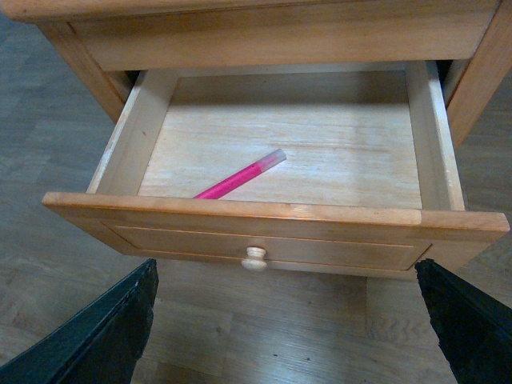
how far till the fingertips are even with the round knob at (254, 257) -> 6.0 in
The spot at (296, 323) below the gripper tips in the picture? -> Yes
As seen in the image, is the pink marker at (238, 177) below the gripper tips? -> No
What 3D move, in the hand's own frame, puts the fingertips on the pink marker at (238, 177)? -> Left 1.2 in / down 3.9 in / forward 10.3 in
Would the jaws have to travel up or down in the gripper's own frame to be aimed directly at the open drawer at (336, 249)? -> Down
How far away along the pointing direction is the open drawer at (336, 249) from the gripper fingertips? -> 5.5 in
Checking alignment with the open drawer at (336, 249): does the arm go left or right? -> Right
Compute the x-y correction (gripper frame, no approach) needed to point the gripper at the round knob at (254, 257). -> Left 0.4 in / down 5.0 in
